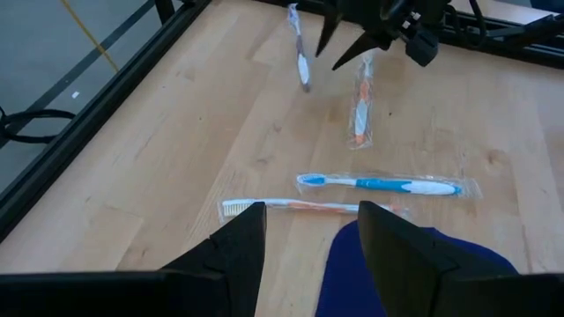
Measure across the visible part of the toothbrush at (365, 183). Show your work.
Real span ≈ 18.3 cm
Edge pixels: (297, 179), (461, 190)
Span in pixels = √((461 - 297)² + (190 - 179)²) = 164 px
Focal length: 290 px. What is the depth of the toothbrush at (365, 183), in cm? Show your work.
Depth = focal length · real span / span in pixels = 290 · 18.3 / 164 = 32.4 cm
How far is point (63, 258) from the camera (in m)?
0.258
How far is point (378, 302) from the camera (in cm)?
25.1
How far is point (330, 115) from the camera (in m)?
0.367
